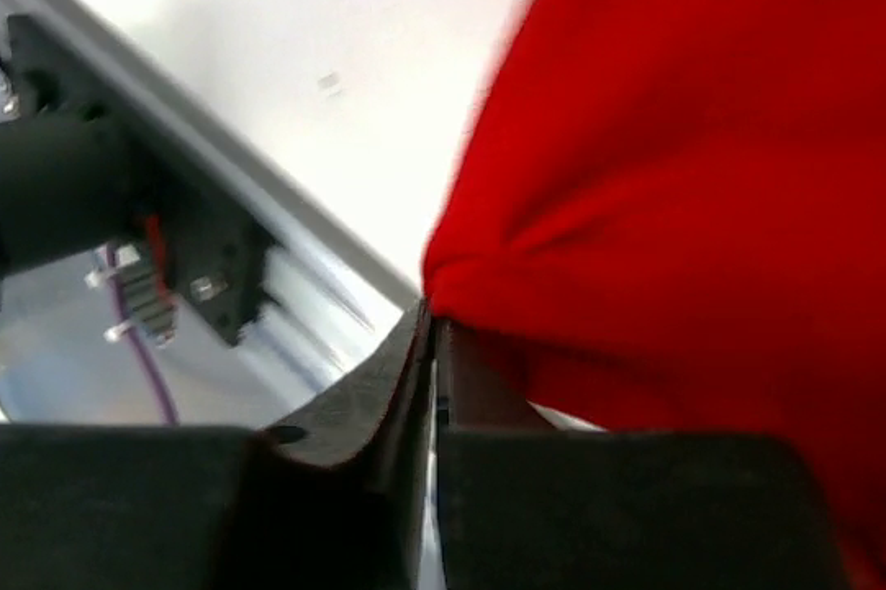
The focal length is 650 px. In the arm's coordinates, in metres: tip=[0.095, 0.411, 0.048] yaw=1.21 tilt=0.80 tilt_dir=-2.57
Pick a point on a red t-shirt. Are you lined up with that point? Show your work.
Red t-shirt: at (706, 225)
Going straight down, the gripper lands at: (524, 265)
Error right in the picture ~ 0.047 m
Error up in the picture ~ 0.026 m
Picture right, in the arm's axes = (cos(yaw), sin(yaw)) = (cos(1.21), sin(1.21)) = (0.353, 0.936)
Picture up, in the arm's axes = (-sin(yaw), cos(yaw)) = (-0.936, 0.353)
Move = error right * picture right + error up * picture up = 0.047 * (0.353, 0.936) + 0.026 * (-0.936, 0.353) = (-0.008, 0.053) m
New position = tip + move = (0.095, 0.411) + (-0.008, 0.053) = (0.087, 0.464) m
Length of the move = sqrt((-0.008)**2 + 0.053**2) = 0.054 m
Lined up (within 0.02 m)? 0.054 >= 0.02, so no
